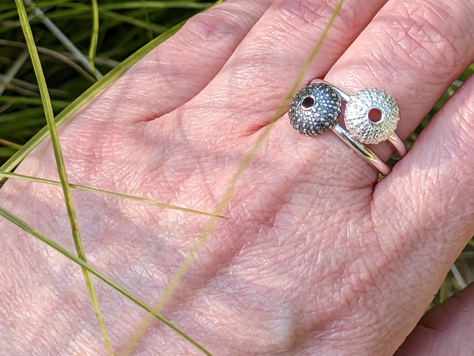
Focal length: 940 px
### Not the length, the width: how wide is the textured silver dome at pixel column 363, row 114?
Maybe 10 mm.

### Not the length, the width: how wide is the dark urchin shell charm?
Maybe 10 mm.

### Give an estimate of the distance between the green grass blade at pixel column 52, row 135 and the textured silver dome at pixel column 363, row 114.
I get 56 mm.

